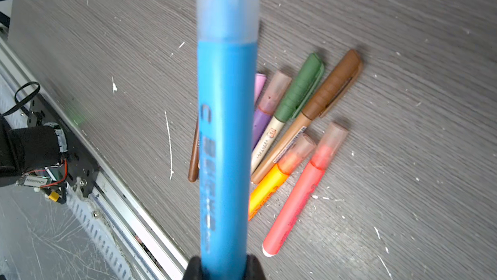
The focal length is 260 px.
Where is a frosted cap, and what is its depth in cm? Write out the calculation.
Location: (293, 157)
Opposite edges: (282, 171), (310, 138)
Size in the image = √((310 − 282)² + (171 − 138)²) = 43 px
Real size ≈ 3.7 cm
Distance = focal length × real size / size in the image = 260 × 3.7 / 43 = 22.4 cm
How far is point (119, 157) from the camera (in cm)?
37.5
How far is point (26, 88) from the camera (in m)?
0.491
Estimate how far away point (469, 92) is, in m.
0.168
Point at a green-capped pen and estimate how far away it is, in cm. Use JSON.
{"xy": [298, 93], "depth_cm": 21.6}
